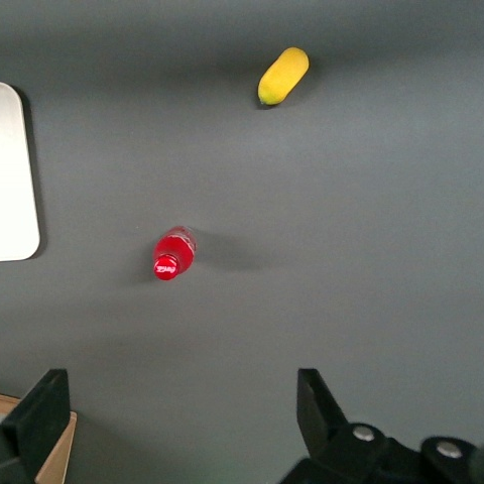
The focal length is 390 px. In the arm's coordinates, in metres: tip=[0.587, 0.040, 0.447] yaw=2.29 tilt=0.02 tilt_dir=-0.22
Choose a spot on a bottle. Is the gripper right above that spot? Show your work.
Bottle: at (174, 249)
Spot straight below the gripper: (202, 236)
Error right in the picture ≈ -0.029 m
Error up in the picture ≈ 0.004 m
Picture right, in the arm's axes = (cos(yaw), sin(yaw)) = (cos(2.29), sin(2.29)) = (-0.659, 0.752)
Picture up, in the arm's axes = (-sin(yaw), cos(yaw)) = (-0.752, -0.659)
Move = error right * picture right + error up * picture up = -0.029 * (-0.659, 0.752) + 0.004 * (-0.752, -0.659) = (0.016, -0.024) m
Goal = tip + move = (0.587, 0.040) + (0.016, -0.024) = (0.603, 0.016) m
Length of the move = sqrt(0.016^2 + (-0.024)^2) = 0.029 m
Lined up (within 0.02 m)? 0.029 >= 0.02, so no
